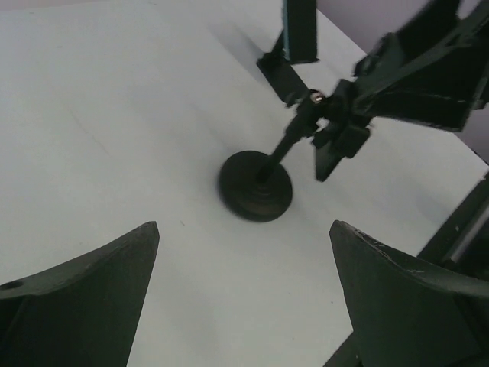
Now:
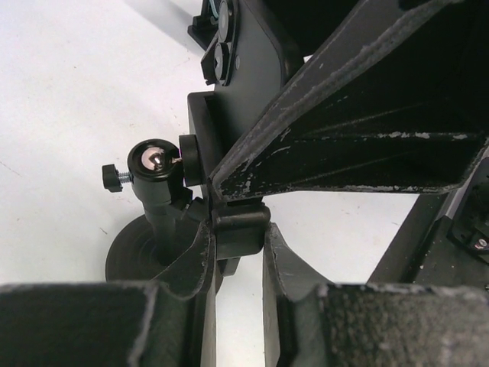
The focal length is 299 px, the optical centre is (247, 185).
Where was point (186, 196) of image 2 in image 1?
moved
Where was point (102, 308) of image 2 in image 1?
on the gripper
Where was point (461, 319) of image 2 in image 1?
on the gripper
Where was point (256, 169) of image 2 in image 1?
moved
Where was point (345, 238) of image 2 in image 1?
hidden
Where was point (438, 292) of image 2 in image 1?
on the gripper
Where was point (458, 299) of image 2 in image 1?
on the gripper
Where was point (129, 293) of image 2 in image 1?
on the gripper
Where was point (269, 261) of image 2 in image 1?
on the gripper
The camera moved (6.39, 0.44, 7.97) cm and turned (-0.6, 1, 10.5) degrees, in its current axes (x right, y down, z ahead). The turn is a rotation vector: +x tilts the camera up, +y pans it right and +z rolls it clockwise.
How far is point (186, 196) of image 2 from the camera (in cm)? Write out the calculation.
In image 1: it moved, so can't triangulate
Estimated depth ≈ 19.2 cm
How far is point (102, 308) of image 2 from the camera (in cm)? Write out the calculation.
In image 1: it moves with the camera, so can't triangulate
Estimated depth ≈ 3.3 cm
